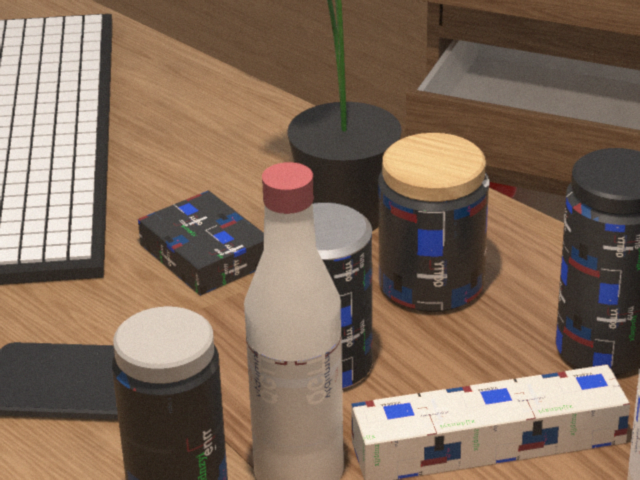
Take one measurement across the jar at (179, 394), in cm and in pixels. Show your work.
Actual size ≈ 6.4 cm
Edge pixels: (116, 399), (221, 391)
Size in the image = √((221 − 116)² + (399 − 391)²) = 105 px
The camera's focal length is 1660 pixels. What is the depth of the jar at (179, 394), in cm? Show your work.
Distance = focal length × actual size ÷ size in the image = 1660 × 6.4 ÷ 105 = 101.2 cm
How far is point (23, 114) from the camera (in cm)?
148.0
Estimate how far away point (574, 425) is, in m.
1.106
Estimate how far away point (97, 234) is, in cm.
132.5
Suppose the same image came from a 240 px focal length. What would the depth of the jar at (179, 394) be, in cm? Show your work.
Distance = focal length × actual size ÷ size in the image = 240 × 6.4 ÷ 105 = 14.6 cm
